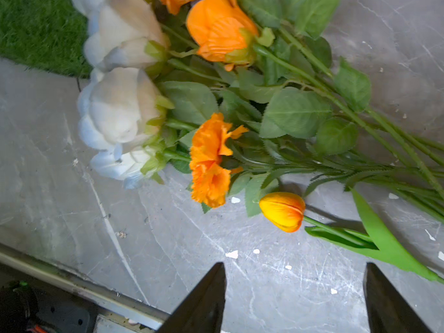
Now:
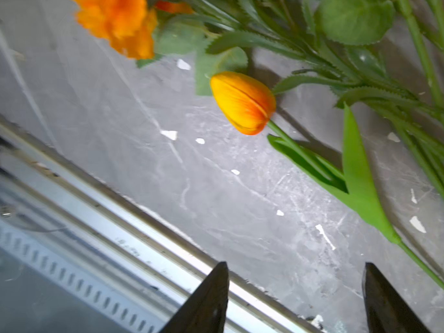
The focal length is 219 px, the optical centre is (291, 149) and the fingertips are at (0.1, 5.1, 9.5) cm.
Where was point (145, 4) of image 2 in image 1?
[229, 177]
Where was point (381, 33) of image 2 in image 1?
[354, 141]
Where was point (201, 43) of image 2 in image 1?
[248, 182]
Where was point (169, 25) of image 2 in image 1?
[234, 180]
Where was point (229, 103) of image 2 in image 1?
[276, 214]
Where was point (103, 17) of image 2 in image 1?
[208, 191]
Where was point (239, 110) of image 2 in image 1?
[284, 216]
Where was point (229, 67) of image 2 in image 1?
[267, 191]
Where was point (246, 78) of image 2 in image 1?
[282, 193]
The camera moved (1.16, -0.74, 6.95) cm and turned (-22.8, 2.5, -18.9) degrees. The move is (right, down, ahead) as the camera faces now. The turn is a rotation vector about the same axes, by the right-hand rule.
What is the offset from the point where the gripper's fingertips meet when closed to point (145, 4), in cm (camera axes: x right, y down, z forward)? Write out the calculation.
Same point in image 1: (229, 177)
Lens distortion: small
Without the rotation = (229, 177) rotated by (22.8, -2.5, 18.9) degrees = (224, 64)
Disparity in x = 224 − 145 = 79 px
Pixels from centre = 224 − 291 = -67 px
Depth = (focal length × move right − pixels from centre × move ahead) ÷ disparity = (219 × 1.16 − (-67) × 6.95) ÷ 79 = (254.04 − (-465.65)) ÷ 79 = 719.69 ÷ 79 = 9.1 cm
Right of the camera ≈ -6.1 cm
Down from the camera ≈ -5.6 cm
From the fingertips = (right, down, depth) − fingertips = (-6.1, -5.6, 9.1) − (0.1, 5.1, 9.5) = (-6.2, -10.7, -0.4) cm
Is that point where the fingertips would close? no
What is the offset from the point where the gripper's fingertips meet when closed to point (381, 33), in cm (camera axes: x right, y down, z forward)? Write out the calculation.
Same point in image 1: (354, 141)
Lens distortion: small, but non-square pixels can throw off triangulation
Depth by eye ≈ 11.8 cm
Right of the camera ≈ 4.8 cm
Down from the camera ≈ -5.8 cm
From the fingertips = (right, down, depth) − fingertips = (4.8, -5.8, 11.8) − (0.1, 5.1, 9.5) = (4.7, -10.9, 2.3) cm
Is that point where the fingertips would close? no
